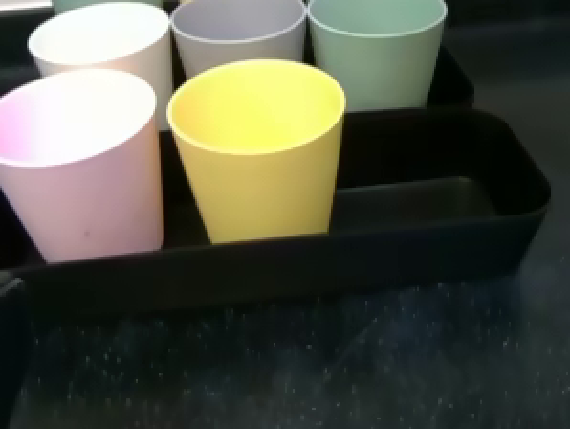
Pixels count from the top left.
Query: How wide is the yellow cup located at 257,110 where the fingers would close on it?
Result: ~63 mm
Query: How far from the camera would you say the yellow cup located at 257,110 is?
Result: ~295 mm
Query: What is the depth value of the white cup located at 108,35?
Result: ~357 mm
